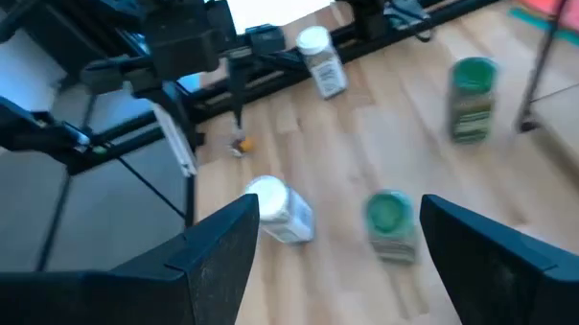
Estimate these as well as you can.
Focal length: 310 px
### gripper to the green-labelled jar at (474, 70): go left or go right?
right

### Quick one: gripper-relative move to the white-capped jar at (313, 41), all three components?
left: 0.9 centimetres, up: 5.0 centimetres, forward: 35.9 centimetres

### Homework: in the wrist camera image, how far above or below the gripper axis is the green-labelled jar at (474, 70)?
up: 2.5 centimetres

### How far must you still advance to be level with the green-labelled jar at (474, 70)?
23.0 centimetres

